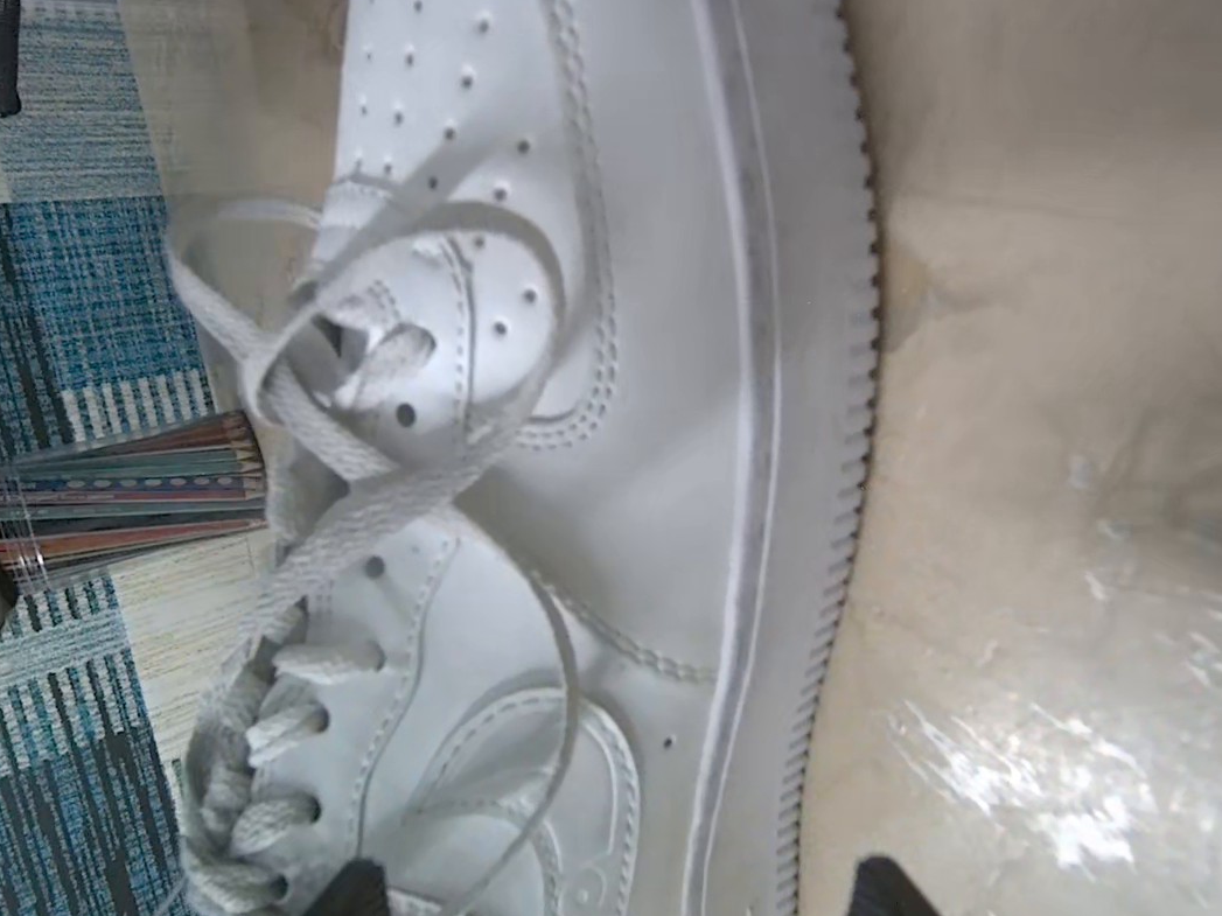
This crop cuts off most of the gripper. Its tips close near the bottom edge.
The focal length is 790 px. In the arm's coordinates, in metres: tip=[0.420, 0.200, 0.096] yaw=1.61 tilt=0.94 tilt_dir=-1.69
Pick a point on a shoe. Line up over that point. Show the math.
Shoe: at (563, 368)
Where the gripper would land: (957, 680)
Error right in the image: about -0.041 m
Error up in the image: about 0.052 m
Image right, in the arm's axes = (cos(yaw), sin(yaw)) = (cos(1.61), sin(1.61)) = (-0.039, 0.999)
Image up, in the arm's axes = (-sin(yaw), cos(yaw)) = (-0.999, -0.039)
Move = error right * image right + error up * image up = -0.041 * (-0.039, 0.999) + 0.052 * (-0.999, -0.039) = (-0.050, -0.043) m
Goal = tip + move = (0.420, 0.200) + (-0.050, -0.043) = (0.370, 0.157) m
Length of the move = sqrt((-0.050)^2 + (-0.043)^2) = 0.066 m
Lined up before the move (within 0.02 m)? 0.066 >= 0.02, so no
